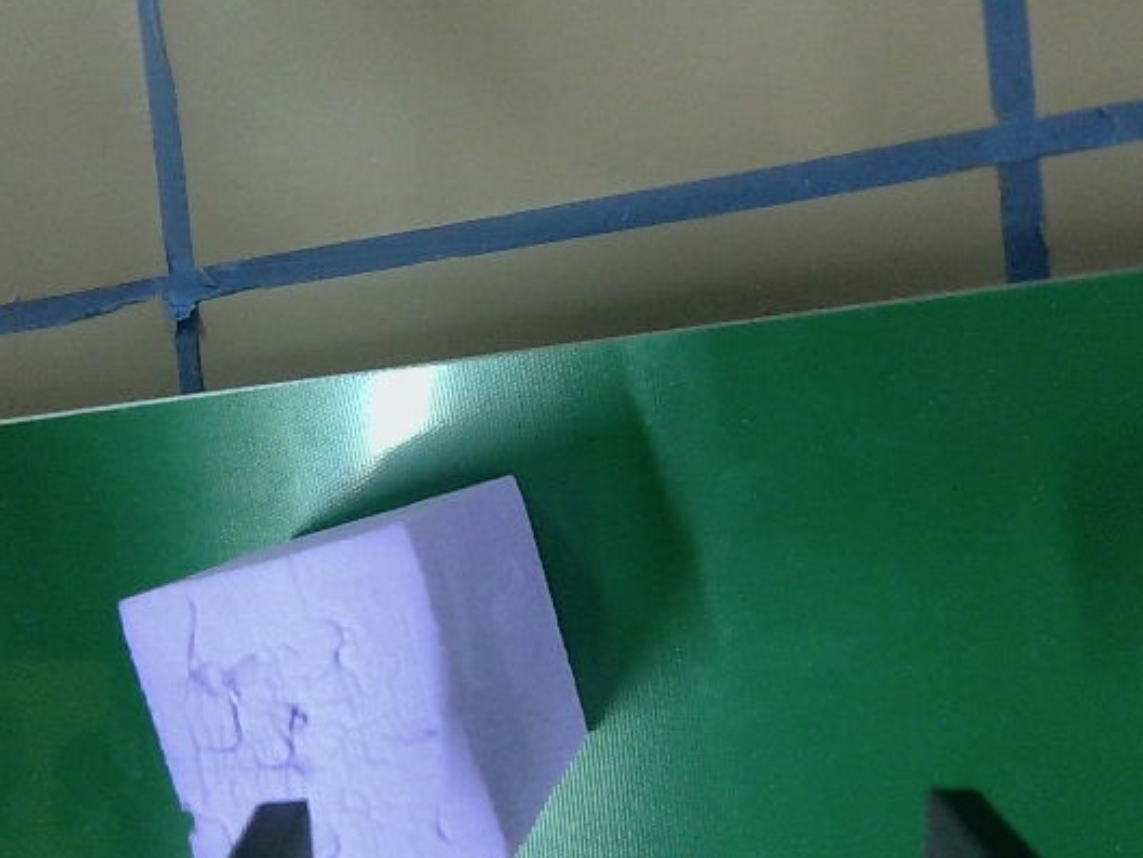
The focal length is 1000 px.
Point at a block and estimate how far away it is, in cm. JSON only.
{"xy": [370, 671], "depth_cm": 17.1}
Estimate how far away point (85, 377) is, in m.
0.33
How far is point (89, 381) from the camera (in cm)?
33.0
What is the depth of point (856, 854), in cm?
20.6
